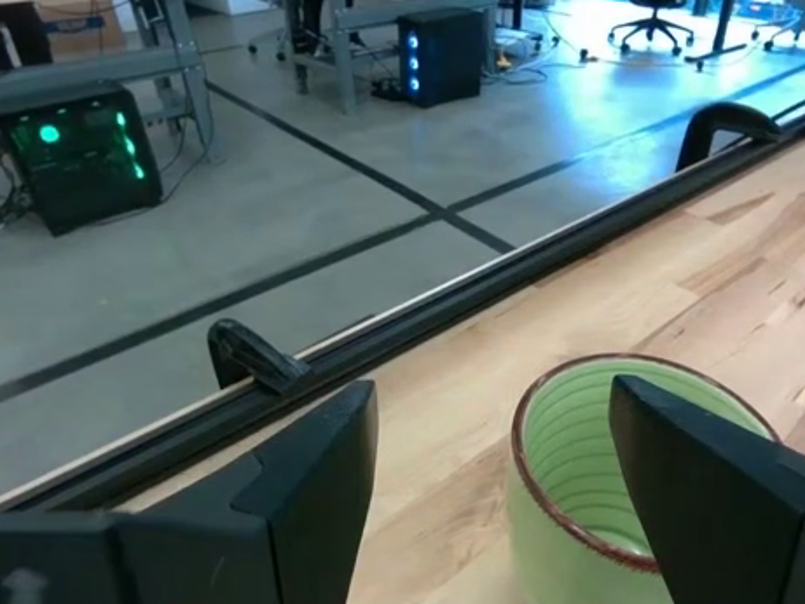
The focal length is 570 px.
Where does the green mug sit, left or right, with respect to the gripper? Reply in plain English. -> Going by the photo, right.
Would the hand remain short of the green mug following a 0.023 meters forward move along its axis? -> Yes
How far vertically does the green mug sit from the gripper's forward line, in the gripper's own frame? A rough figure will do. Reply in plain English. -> It's 0.08 meters down.
